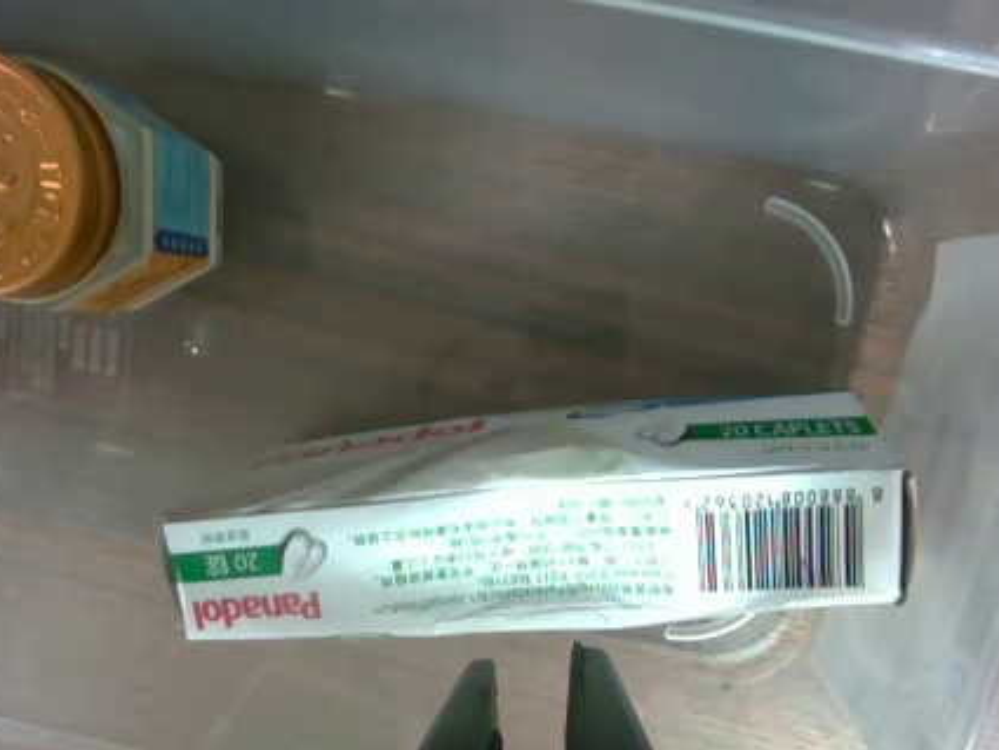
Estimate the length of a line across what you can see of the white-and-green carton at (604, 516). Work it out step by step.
True span: about 12.2 cm
Endpoints: (167, 556), (909, 489)
Span in the image = sqrt((909 - 167)^2 + (556 - 489)^2) = 745 px
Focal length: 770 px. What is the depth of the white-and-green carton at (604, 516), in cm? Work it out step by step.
Distance = focal length * true span / span in the image = 770 * 12.2 / 745 = 12.6 cm
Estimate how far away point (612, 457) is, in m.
0.125
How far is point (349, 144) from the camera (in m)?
0.170
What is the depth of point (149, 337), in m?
0.182
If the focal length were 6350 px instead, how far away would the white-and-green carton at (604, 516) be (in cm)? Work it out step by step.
Distance = focal length * true span / span in the image = 6350 * 12.2 / 745 = 104.0 cm
